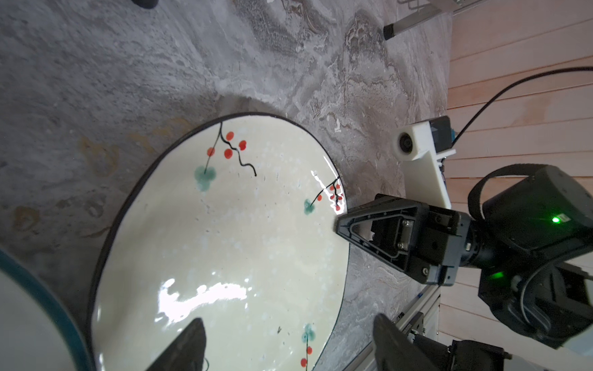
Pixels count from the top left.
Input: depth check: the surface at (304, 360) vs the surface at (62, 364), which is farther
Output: surface at (304, 360)
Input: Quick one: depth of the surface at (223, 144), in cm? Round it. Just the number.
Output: 14
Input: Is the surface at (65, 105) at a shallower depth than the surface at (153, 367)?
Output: no
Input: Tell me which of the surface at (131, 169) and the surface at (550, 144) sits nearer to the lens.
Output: surface at (131, 169)
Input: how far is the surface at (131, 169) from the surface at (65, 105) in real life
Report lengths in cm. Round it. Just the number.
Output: 3
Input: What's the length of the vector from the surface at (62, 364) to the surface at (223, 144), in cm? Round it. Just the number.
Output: 11
